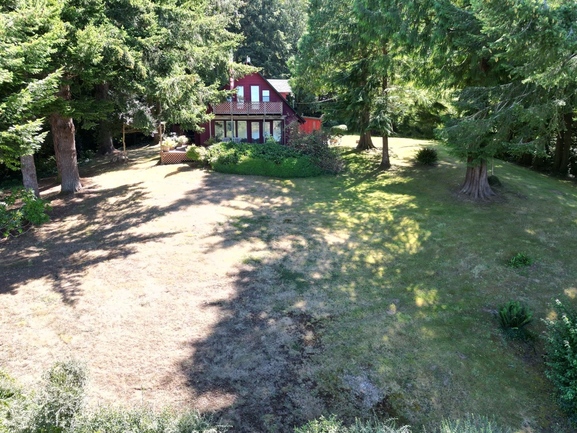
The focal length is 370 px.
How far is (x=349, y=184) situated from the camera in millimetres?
20780

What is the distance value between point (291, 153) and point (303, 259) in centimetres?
1242

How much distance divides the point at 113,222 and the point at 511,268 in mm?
14315

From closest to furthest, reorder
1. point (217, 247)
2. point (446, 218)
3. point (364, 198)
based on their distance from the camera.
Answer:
point (217, 247) → point (446, 218) → point (364, 198)

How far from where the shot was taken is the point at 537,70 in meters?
8.83

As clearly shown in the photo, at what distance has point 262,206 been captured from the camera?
1685cm

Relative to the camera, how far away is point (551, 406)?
22.2 ft

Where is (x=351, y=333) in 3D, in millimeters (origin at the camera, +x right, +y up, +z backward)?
(1476, -2734, -8615)

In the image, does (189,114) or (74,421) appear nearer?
(74,421)

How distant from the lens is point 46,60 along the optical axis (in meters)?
10.7

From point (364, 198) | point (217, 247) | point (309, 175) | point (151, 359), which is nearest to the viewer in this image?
point (151, 359)

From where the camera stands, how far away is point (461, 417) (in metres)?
6.55

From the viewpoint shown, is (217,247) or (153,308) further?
(217,247)

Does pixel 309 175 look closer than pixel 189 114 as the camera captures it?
No

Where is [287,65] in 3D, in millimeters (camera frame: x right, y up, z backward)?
(-42, 10502, -26080)

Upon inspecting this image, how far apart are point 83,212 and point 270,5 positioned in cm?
4322

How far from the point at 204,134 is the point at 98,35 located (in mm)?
18681

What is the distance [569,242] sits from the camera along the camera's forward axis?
489 inches

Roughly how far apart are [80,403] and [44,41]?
9.21 meters

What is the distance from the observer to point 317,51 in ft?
74.2

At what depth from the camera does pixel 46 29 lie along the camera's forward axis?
38.4ft

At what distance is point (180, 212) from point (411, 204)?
33.7ft

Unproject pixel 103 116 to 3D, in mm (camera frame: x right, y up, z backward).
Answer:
(-8218, 4421, -16686)
